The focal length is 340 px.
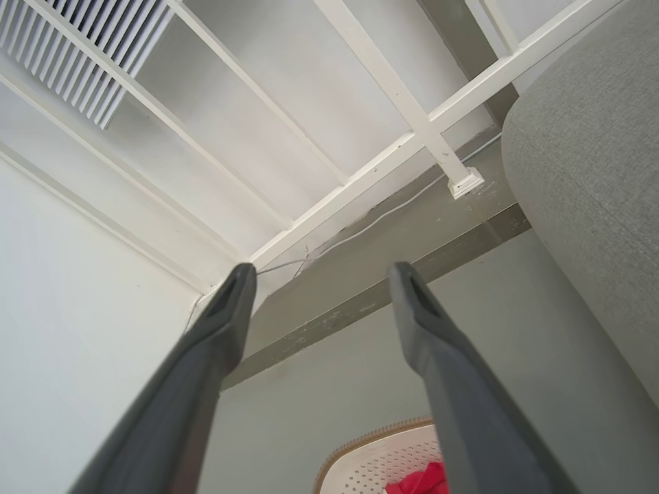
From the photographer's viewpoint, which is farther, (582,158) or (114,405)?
(114,405)

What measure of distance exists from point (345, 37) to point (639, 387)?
66.4cm

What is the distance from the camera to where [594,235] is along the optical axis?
24.6cm

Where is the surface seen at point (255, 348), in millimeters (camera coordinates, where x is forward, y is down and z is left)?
(963, 296, 214)

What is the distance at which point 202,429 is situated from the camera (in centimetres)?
6.7

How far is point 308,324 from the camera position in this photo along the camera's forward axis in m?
0.860

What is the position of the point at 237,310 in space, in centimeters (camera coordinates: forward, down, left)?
(8.8, 1.7, 2.4)

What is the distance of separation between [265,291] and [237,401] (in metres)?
0.346

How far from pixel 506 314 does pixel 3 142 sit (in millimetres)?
1171

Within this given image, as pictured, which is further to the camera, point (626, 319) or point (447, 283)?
point (447, 283)

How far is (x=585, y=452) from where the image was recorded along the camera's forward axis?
0.389m

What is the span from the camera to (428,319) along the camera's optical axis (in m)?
0.083

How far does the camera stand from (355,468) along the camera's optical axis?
1.554 feet

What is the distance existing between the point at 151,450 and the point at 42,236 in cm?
104.3

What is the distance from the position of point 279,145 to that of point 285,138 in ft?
0.088

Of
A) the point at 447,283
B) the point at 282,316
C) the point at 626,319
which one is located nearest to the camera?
the point at 626,319

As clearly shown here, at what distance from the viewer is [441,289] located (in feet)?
2.310

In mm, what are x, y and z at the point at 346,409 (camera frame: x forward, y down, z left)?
(681, 329, -35)

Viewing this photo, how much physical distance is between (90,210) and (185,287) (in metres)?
0.334

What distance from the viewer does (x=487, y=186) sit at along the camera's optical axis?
708 mm

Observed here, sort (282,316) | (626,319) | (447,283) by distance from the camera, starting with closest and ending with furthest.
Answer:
(626,319) → (447,283) → (282,316)

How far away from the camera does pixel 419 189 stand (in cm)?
89.1

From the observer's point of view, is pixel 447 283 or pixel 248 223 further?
pixel 248 223
